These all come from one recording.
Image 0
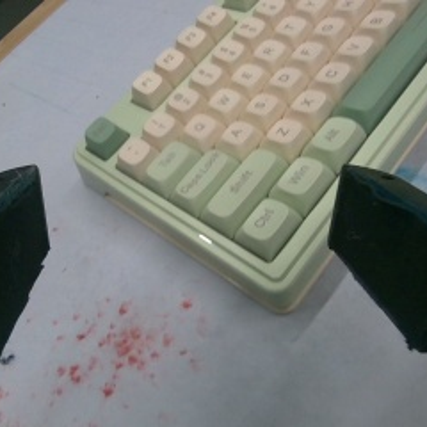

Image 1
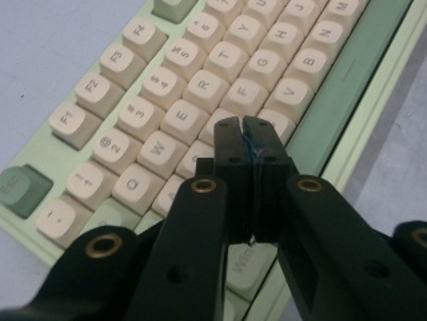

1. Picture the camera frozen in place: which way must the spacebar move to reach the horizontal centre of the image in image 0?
left
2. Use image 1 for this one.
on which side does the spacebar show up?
right
